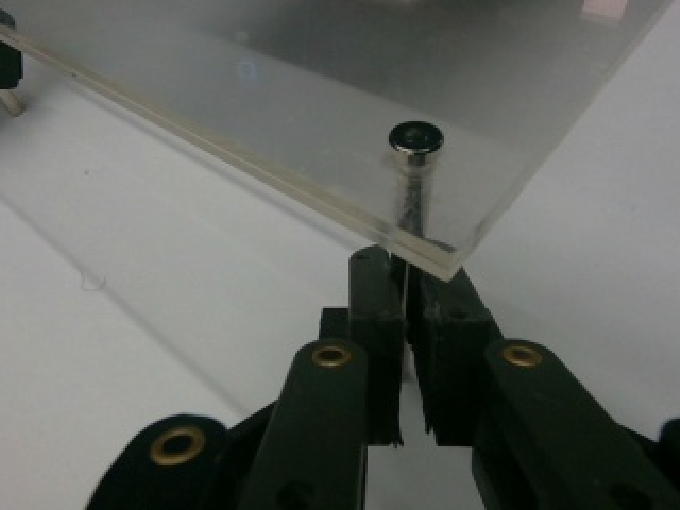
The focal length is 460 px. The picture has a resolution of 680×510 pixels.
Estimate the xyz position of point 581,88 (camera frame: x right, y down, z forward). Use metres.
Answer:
(0.088, -0.061, 0.163)

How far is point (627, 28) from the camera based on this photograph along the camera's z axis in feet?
0.580

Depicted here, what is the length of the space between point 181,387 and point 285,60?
0.471 feet

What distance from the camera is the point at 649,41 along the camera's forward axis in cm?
17.1

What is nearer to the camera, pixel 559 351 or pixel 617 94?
pixel 559 351

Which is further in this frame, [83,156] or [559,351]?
[83,156]

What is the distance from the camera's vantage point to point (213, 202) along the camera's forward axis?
0.166 m

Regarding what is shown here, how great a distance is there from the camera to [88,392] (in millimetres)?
135

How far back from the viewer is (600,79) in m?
0.164

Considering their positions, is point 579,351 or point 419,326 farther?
point 579,351

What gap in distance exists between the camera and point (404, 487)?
0.106 m

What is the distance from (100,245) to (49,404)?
0.056 m

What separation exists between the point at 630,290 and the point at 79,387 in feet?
0.517

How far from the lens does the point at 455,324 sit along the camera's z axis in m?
0.073

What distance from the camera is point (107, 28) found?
0.249 metres

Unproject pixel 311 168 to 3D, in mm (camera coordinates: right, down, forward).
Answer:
(-10, -30, 161)

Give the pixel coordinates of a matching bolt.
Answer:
(415, 168)

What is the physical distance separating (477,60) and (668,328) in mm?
114
